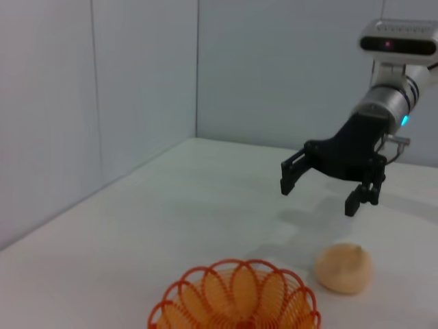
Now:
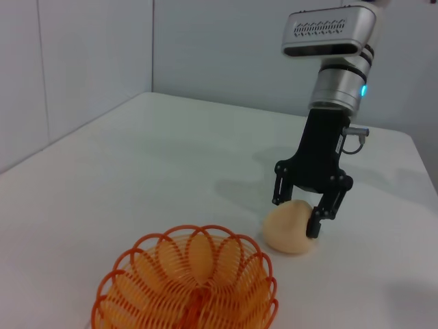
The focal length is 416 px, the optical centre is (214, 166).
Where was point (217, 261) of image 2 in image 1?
[261, 295]
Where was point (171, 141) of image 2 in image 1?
[215, 182]
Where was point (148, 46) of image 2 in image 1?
[193, 94]
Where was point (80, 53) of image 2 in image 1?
[132, 102]
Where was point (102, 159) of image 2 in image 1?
[151, 199]
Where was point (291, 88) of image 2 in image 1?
[332, 129]
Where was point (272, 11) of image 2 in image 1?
[311, 57]
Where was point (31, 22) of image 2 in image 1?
[91, 77]
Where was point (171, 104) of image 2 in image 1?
[215, 147]
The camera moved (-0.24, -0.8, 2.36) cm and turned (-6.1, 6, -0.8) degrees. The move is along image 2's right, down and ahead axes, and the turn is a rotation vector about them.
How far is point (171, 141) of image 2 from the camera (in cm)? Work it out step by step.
Same point in image 1: (215, 182)
Lens distortion: small
Without the rotation = (215, 182) rotated by (6.1, -6, 0.8) degrees = (171, 137)
Shift in y = 137 − 141 = -4 px, too small to triangulate
Depth by eye ≈ 71.7 cm
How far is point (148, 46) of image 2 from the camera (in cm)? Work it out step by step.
Same point in image 1: (193, 94)
Lens distortion: small
Without the rotation = (193, 94) rotated by (6.1, -6, 0.8) degrees = (149, 46)
Shift in x = 149 − 148 = 1 px, too small to triangulate
Depth by eye ≈ 90.9 cm
